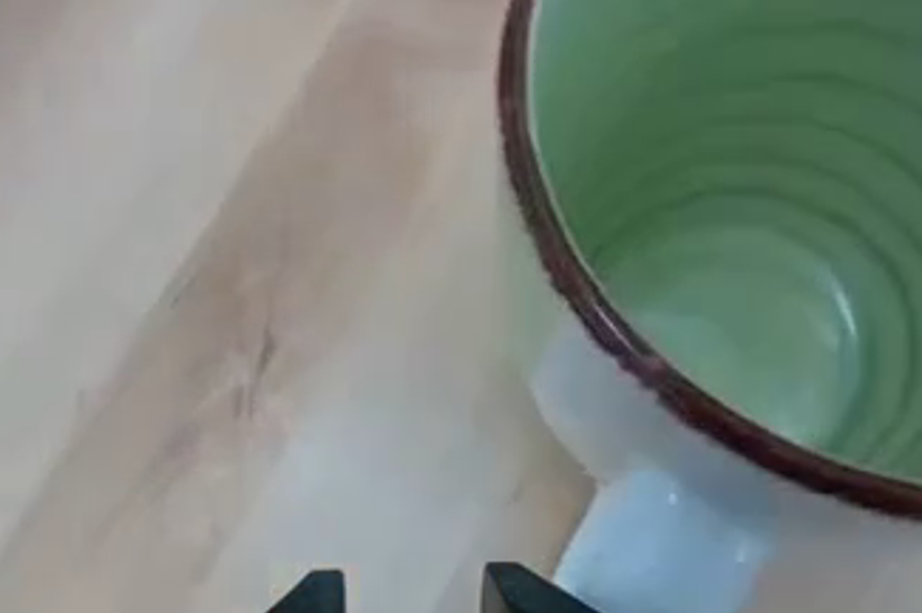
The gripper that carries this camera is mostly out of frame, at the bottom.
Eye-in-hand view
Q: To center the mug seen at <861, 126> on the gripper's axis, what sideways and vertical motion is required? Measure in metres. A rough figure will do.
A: right 0.07, then up 0.05
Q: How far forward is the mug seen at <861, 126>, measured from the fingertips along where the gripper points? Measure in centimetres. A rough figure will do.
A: 5
